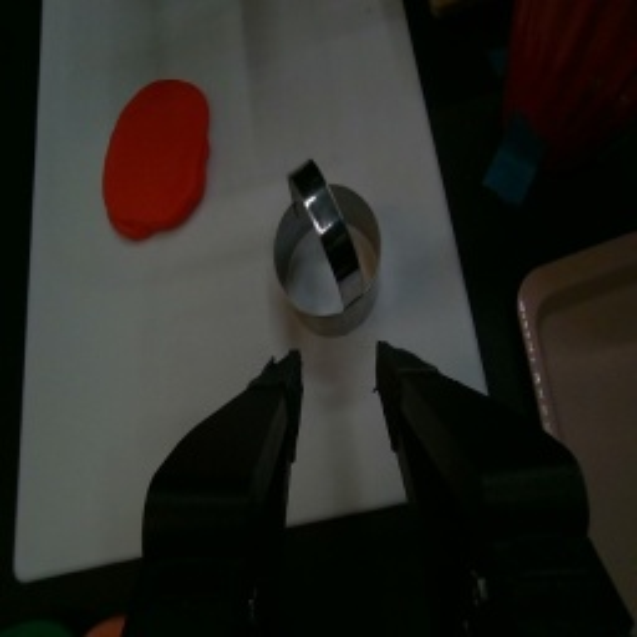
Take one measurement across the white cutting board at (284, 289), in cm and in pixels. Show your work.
Actual size ≈ 27.4 cm
Endpoints: (31, 289), (464, 289)
Size in the image = 464 - 31 = 433 px
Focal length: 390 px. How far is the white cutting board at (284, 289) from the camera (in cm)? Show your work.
Distance = focal length · actual size / size in the image = 390 · 27.4 / 433 = 24.7 cm
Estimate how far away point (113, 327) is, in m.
0.240
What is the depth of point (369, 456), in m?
0.207
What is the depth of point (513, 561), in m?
0.068
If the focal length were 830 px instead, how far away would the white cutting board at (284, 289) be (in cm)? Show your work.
Distance = focal length · actual size / size in the image = 830 · 27.4 / 433 = 52.5 cm
